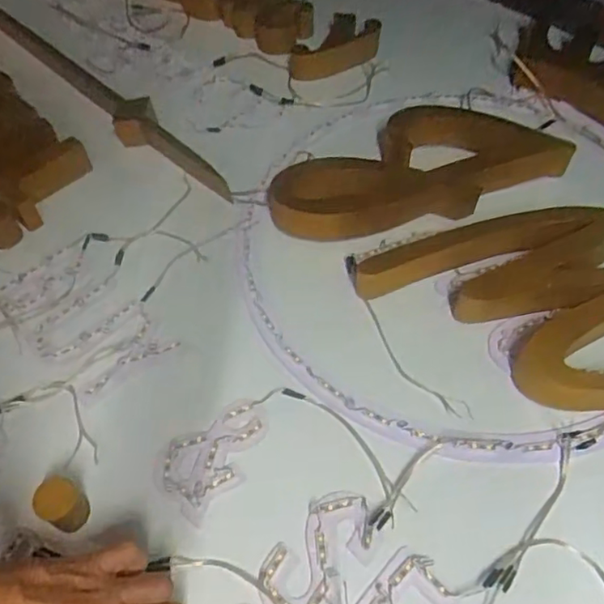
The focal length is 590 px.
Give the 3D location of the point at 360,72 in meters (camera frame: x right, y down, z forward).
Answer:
(0.082, -0.322, 0.831)

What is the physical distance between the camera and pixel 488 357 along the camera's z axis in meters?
0.572

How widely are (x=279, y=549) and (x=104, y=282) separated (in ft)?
1.072

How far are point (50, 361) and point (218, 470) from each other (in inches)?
7.91

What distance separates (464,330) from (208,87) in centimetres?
49.5

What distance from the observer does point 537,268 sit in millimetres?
582

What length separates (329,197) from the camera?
0.629 m

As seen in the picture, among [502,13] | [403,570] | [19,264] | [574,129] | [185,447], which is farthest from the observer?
[502,13]

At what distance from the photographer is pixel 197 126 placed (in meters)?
0.792

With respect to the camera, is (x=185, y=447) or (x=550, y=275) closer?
(x=185, y=447)

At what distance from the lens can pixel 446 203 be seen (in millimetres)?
656

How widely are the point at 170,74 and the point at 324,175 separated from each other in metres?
0.329

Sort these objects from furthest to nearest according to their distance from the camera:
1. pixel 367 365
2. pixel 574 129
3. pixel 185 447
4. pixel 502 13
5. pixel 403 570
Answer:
pixel 502 13 > pixel 574 129 > pixel 367 365 > pixel 185 447 > pixel 403 570

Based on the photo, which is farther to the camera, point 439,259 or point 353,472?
point 439,259

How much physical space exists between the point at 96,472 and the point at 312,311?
0.831 feet

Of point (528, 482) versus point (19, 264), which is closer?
point (528, 482)

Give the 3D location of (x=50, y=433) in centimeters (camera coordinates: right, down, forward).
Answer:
(-22.5, 11.8, 53.1)

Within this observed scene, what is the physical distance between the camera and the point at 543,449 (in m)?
0.517

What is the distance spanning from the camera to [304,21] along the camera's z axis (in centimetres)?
86.9

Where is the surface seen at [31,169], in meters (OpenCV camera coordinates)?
(-0.302, -0.147, 0.660)

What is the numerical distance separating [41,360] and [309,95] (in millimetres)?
491

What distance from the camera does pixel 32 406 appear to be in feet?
1.789

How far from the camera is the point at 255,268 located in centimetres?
63.4
